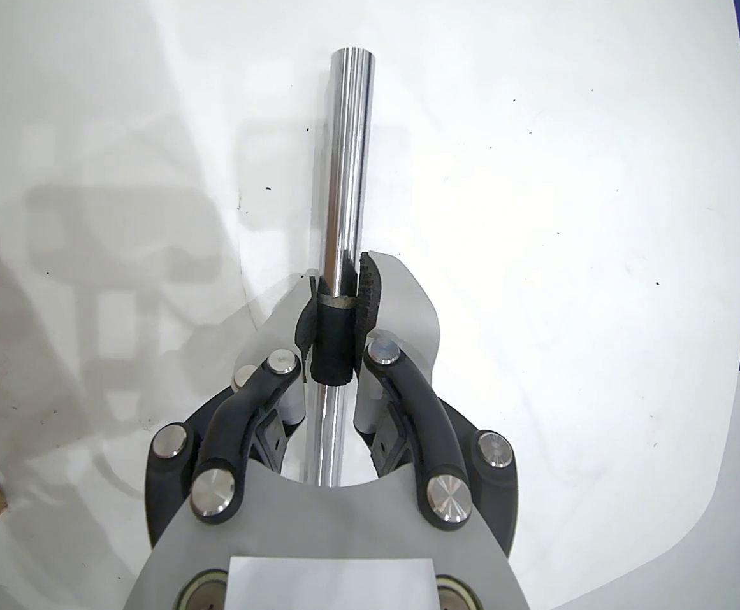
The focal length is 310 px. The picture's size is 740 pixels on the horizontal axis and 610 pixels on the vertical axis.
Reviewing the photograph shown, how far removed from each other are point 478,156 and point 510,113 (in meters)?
0.023

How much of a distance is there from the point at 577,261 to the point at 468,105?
90 millimetres

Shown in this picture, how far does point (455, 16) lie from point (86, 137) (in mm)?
146

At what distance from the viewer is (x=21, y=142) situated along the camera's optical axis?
87mm

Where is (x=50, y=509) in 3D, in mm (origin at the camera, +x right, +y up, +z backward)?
(-148, -96, -122)

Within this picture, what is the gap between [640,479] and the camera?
0.678 ft

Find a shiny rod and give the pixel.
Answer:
(347, 151)

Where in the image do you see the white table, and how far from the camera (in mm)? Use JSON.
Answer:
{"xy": [556, 215], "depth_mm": 141}

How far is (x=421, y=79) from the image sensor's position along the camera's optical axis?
11.3 cm

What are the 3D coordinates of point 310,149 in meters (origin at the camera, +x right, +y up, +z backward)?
(-0.023, 0.059, -0.110)

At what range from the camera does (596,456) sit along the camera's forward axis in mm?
189

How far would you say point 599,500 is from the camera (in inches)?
7.93

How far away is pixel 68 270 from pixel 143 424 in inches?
2.73

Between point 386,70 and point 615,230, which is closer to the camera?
point 386,70

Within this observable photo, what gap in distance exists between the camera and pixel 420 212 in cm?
12.6

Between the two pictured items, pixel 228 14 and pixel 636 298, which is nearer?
pixel 228 14

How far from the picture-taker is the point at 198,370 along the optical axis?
12.2 cm

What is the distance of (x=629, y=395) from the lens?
0.182 m
